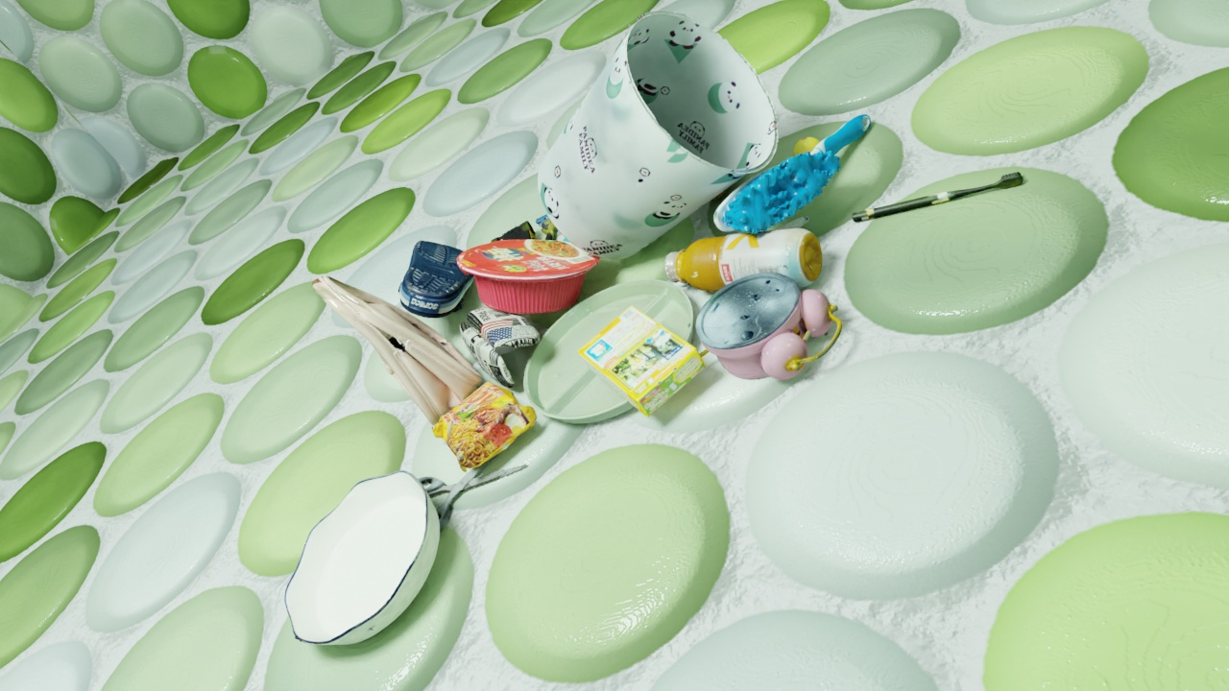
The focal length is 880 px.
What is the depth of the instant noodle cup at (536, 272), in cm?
119.4
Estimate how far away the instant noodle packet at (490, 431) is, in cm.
106.6
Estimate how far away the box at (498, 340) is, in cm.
115.9
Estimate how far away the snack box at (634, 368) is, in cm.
98.3
